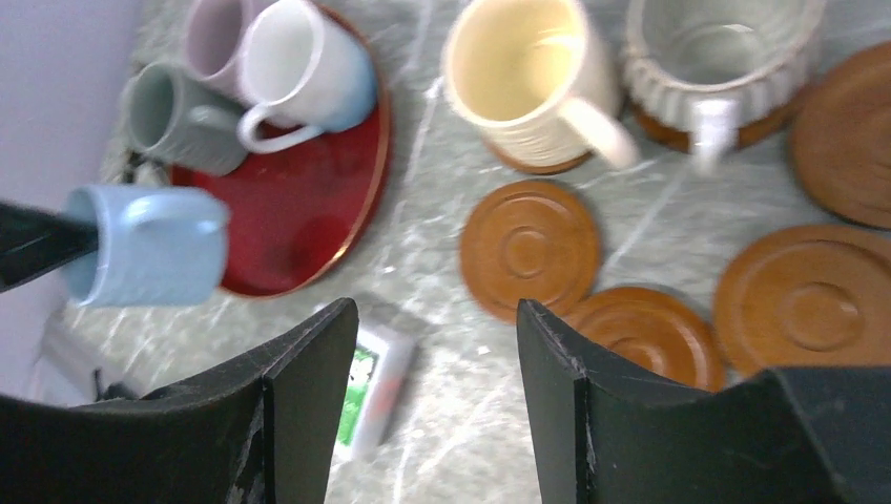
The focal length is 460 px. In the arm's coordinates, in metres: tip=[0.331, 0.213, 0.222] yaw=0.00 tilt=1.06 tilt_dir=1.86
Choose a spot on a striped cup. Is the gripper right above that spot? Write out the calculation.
Striped cup: at (726, 57)
Where the gripper would land: (576, 306)
Offset right in the picture ≈ 0.104 m
Offset up in the picture ≈ 0.160 m
Picture right, in the arm's axes = (cos(yaw), sin(yaw)) = (cos(0.00), sin(0.00)) = (1.000, 0.000)
Picture up, in the arm's axes = (-sin(yaw), cos(yaw)) = (0.000, 1.000)
Move = offset right · picture right + offset up · picture up = 0.104 · (1.000, 0.000) + 0.160 · (0.000, 1.000) = (0.104, 0.160) m
New position = tip + move = (0.331, 0.213) + (0.104, 0.160) = (0.435, 0.373) m
Distance to move = √(0.104² + 0.160²) = 0.191 m
Lined up (within 0.02 m)? 0.191 ≥ 0.02, so no
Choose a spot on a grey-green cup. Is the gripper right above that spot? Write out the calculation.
Grey-green cup: at (178, 118)
Where the gripper would land: (576, 306)
Offset right in the picture ≈ -0.339 m
Offset up in the picture ≈ 0.174 m
Picture right, in the arm's axes = (cos(yaw), sin(yaw)) = (cos(0.00), sin(0.00)) = (1.000, 0.000)
Picture up, in the arm's axes = (-sin(yaw), cos(yaw)) = (0.000, 1.000)
Move = offset right · picture right + offset up · picture up = -0.339 · (1.000, 0.000) + 0.174 · (0.000, 1.000) = (-0.339, 0.174) m
New position = tip + move = (0.331, 0.213) + (-0.339, 0.174) = (-0.008, 0.387) m
Distance to move = √((-0.339)² + 0.174²) = 0.381 m
Lined up (within 0.02 m)? 0.381 ≥ 0.02, so no
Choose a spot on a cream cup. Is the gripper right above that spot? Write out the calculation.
Cream cup: at (521, 75)
Where the gripper would land: (576, 306)
Offset right in the picture ≈ -0.029 m
Offset up in the picture ≈ 0.171 m
Picture right, in the arm's axes = (cos(yaw), sin(yaw)) = (cos(0.00), sin(0.00)) = (1.000, 0.000)
Picture up, in the arm's axes = (-sin(yaw), cos(yaw)) = (0.000, 1.000)
Move = offset right · picture right + offset up · picture up = -0.029 · (1.000, 0.000) + 0.171 · (0.000, 1.000) = (-0.029, 0.171) m
New position = tip + move = (0.331, 0.213) + (-0.029, 0.171) = (0.302, 0.384) m
Distance to move = √((-0.029)² + 0.171²) = 0.173 m
Lined up (within 0.02 m)? 0.173 ≥ 0.02, so no
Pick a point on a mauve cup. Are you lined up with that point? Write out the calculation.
Mauve cup: at (210, 42)
Where the gripper would land: (576, 306)
Offset right in the picture ≈ -0.330 m
Offset up in the picture ≈ 0.258 m
Picture right, in the arm's axes = (cos(yaw), sin(yaw)) = (cos(0.00), sin(0.00)) = (1.000, 0.000)
Picture up, in the arm's axes = (-sin(yaw), cos(yaw)) = (0.000, 1.000)
Move = offset right · picture right + offset up · picture up = -0.330 · (1.000, 0.000) + 0.258 · (0.000, 1.000) = (-0.330, 0.258) m
New position = tip + move = (0.331, 0.213) + (-0.330, 0.258) = (0.001, 0.471) m
Distance to move = √((-0.330)² + 0.258²) = 0.419 m
Lined up (within 0.02 m)? 0.419 ≥ 0.02, so no
